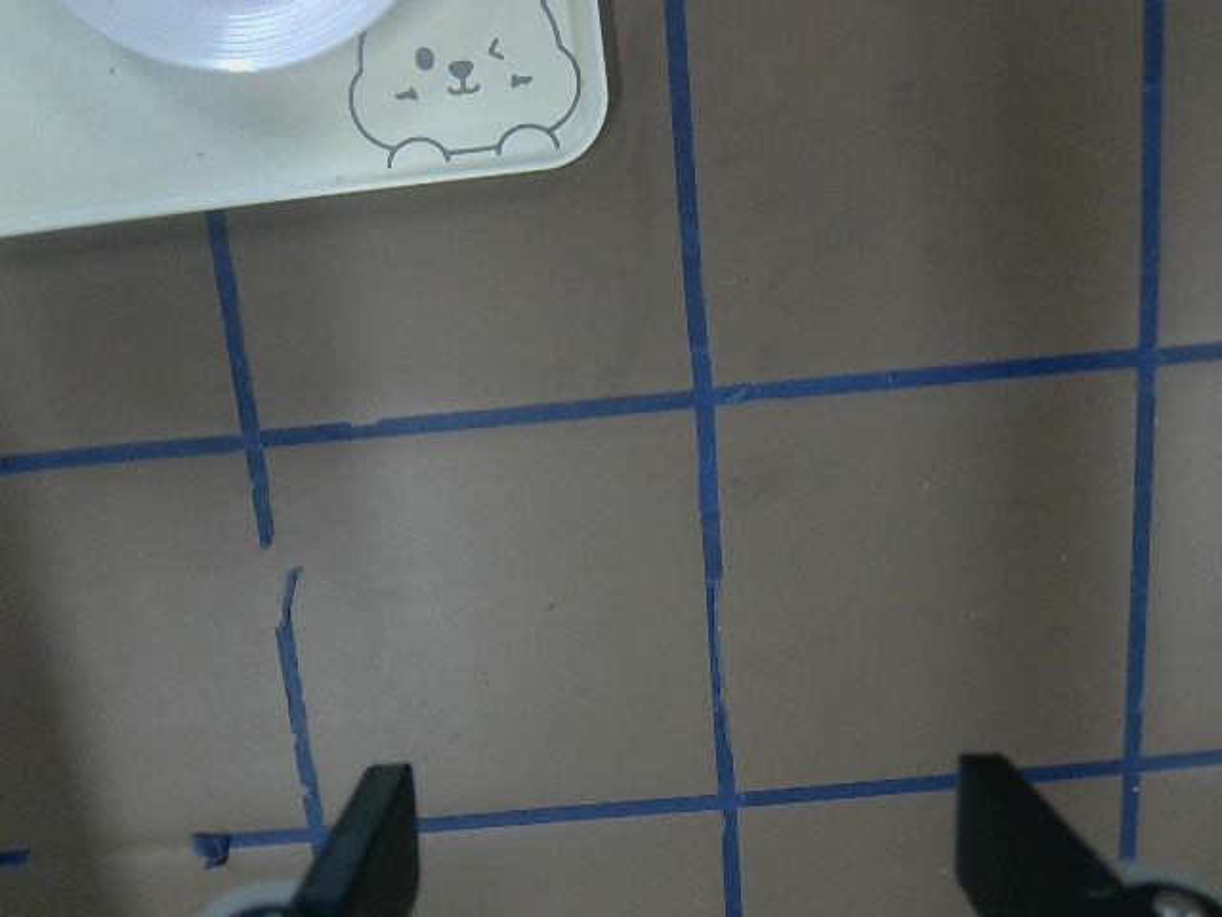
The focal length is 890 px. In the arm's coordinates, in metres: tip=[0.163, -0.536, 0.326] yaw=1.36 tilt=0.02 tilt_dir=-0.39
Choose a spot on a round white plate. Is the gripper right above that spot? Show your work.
Round white plate: pixel (235, 37)
Where the gripper would land: (640, 486)
Error right in the image ~ -0.195 m
Error up in the image ~ 0.231 m
Image right, in the arm's axes = (cos(yaw), sin(yaw)) = (cos(1.36), sin(1.36)) = (0.209, 0.978)
Image up, in the arm's axes = (-sin(yaw), cos(yaw)) = (-0.978, 0.209)
Move = error right * image right + error up * image up = -0.195 * (0.209, 0.978) + 0.231 * (-0.978, 0.209) = (-0.267, -0.142) m
Target = tip + move = (0.163, -0.536) + (-0.267, -0.142) = (-0.104, -0.678) m
Length of the move = sqrt((-0.267)**2 + (-0.142)**2) = 0.302 m
Lined up (within 0.02 m)? 0.302 >= 0.02, so no
